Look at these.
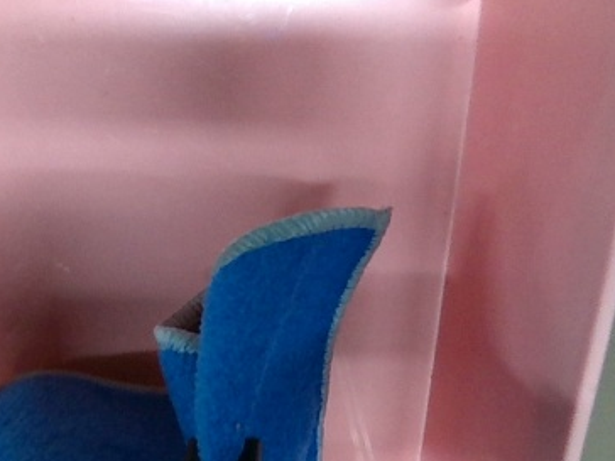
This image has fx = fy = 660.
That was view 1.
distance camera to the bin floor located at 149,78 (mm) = 224
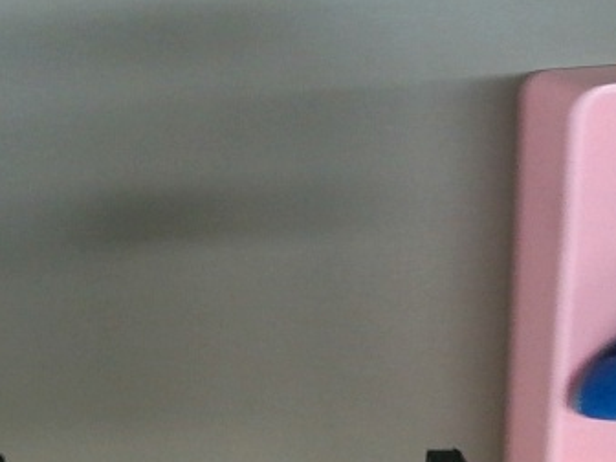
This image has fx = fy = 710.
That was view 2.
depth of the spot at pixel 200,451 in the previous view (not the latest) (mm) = 143
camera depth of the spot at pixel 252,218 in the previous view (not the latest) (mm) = 244
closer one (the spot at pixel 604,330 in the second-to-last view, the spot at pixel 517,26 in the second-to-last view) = spot at pixel 604,330 in the second-to-last view
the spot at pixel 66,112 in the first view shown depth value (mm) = 227
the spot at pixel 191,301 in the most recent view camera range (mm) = 451
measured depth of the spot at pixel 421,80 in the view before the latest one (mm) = 229
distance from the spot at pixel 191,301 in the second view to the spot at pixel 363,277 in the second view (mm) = 110
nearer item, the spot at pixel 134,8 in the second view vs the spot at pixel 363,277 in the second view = spot at pixel 134,8 in the second view
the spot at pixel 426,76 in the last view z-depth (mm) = 404
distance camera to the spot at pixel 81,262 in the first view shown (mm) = 247
